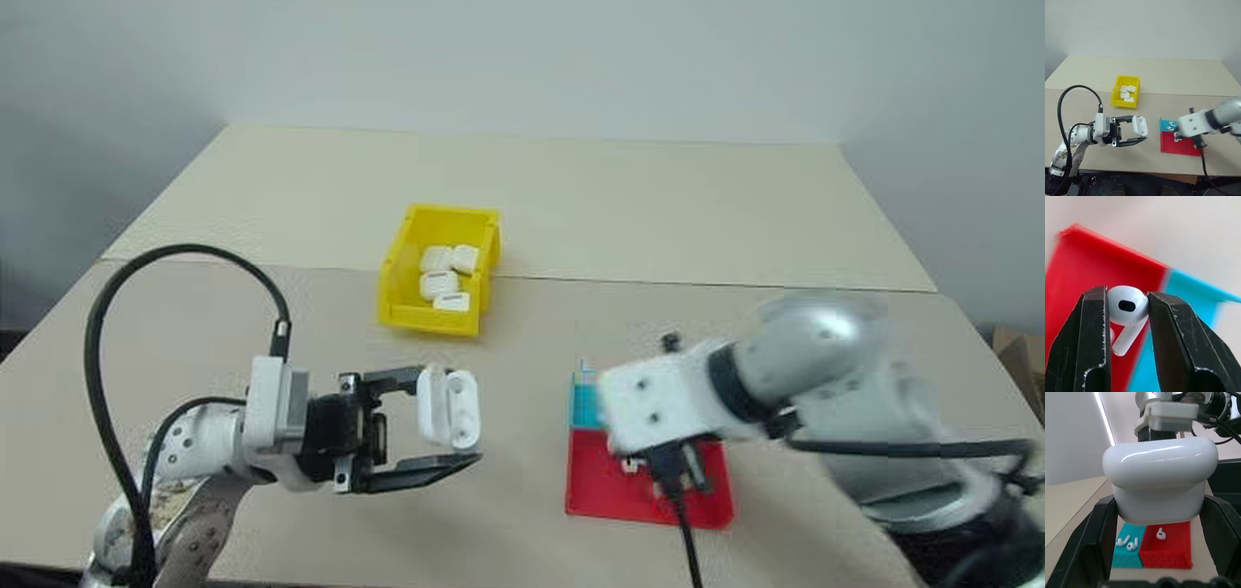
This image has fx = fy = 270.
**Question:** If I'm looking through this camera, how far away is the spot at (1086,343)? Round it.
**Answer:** Approx. 6 cm

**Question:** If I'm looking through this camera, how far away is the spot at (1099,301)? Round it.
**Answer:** Approx. 8 cm

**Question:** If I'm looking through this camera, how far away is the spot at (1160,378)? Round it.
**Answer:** Approx. 8 cm

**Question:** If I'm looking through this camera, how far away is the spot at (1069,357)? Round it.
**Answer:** Approx. 6 cm

